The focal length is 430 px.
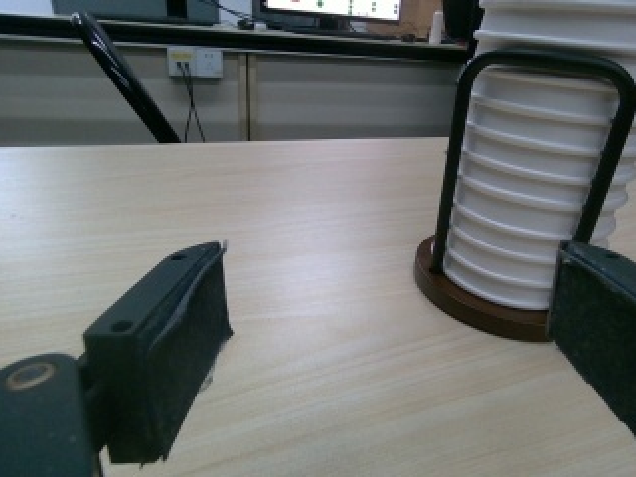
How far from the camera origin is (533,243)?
0.19m

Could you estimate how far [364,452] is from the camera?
15.0 cm

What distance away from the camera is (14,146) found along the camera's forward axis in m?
1.43

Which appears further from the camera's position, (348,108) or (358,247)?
(348,108)

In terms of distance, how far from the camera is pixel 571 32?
0.519 feet

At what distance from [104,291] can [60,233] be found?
0.08 meters

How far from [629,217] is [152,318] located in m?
0.42

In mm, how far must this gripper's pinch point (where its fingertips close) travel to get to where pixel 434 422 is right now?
85

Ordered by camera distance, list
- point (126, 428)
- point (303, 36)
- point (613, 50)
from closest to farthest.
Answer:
point (126, 428)
point (613, 50)
point (303, 36)

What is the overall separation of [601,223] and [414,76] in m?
1.69

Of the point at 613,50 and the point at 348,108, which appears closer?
the point at 613,50

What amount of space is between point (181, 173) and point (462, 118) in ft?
0.92

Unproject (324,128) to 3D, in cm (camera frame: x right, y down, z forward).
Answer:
(3.0, -43.9, 171.9)

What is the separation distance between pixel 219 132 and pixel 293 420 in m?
1.55

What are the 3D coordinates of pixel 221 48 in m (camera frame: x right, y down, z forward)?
(-0.314, -0.624, 1.435)

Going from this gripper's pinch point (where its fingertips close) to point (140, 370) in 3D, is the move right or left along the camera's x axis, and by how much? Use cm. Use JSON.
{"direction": "left", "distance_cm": 4.3}

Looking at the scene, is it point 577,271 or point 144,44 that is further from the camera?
point 144,44

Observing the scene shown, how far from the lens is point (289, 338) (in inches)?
8.02

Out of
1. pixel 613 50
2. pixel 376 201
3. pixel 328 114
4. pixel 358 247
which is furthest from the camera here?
pixel 328 114

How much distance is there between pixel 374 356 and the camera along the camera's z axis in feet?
0.64

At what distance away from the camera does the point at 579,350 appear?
0.279ft

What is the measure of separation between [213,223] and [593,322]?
265mm

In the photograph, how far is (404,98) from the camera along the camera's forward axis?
1.76 m

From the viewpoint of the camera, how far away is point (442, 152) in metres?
0.52

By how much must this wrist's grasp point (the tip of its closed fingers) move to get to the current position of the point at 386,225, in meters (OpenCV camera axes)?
(0.034, -0.017, 0.208)

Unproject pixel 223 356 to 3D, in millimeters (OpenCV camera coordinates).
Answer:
(-41, 52, 191)

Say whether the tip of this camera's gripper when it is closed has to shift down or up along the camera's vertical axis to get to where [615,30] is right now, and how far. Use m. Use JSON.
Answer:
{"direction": "up", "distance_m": 0.085}
